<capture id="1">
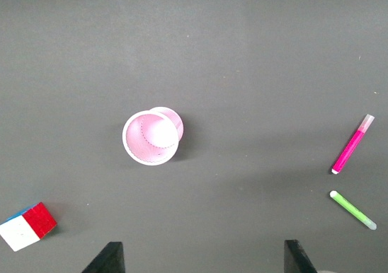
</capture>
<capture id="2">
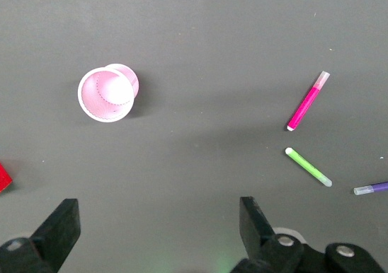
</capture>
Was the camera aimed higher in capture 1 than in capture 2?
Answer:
yes
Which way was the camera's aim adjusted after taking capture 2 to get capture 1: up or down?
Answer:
up
